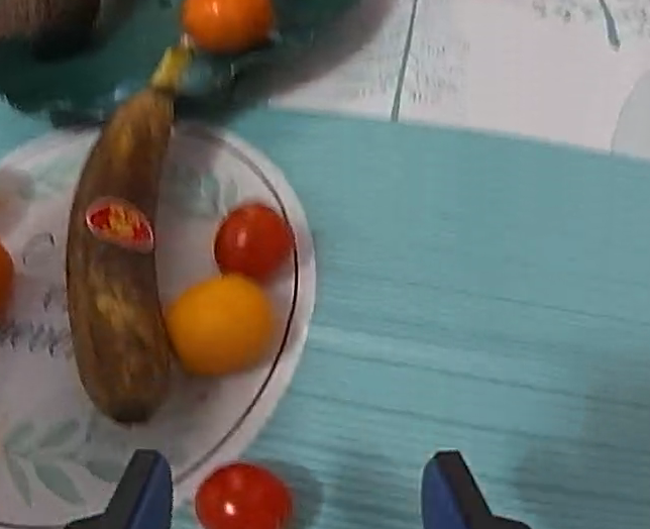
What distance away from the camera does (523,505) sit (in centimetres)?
17.5

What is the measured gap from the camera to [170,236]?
0.807 ft

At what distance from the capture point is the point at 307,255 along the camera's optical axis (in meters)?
0.235

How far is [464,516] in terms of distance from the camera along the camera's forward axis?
0.095 meters

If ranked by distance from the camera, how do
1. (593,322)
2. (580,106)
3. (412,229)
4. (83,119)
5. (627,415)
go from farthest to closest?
(83,119)
(580,106)
(412,229)
(593,322)
(627,415)

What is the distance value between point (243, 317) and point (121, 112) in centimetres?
10.6

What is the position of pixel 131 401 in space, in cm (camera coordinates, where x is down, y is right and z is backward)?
(3.9, -5.6, -17.0)

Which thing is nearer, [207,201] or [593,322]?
[593,322]

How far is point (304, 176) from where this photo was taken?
258 millimetres

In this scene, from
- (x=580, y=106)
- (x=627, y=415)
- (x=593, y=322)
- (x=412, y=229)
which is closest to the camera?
(x=627, y=415)

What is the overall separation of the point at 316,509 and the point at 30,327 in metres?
0.134

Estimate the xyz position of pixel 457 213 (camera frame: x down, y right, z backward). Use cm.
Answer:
(-2.0, 5.3, -24.1)

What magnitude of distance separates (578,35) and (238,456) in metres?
0.279

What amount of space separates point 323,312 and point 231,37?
15.0cm

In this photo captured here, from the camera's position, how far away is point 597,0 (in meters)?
0.327

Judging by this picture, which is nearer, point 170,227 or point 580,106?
point 170,227

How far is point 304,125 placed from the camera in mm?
276

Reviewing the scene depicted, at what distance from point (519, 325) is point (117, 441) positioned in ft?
0.480

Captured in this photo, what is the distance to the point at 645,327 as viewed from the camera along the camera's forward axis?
0.674ft

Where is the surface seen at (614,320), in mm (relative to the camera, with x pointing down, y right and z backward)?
(19, 106, -209)

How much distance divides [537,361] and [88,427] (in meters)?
0.158

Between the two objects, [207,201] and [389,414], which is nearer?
[389,414]

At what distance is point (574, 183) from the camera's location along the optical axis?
24.6cm
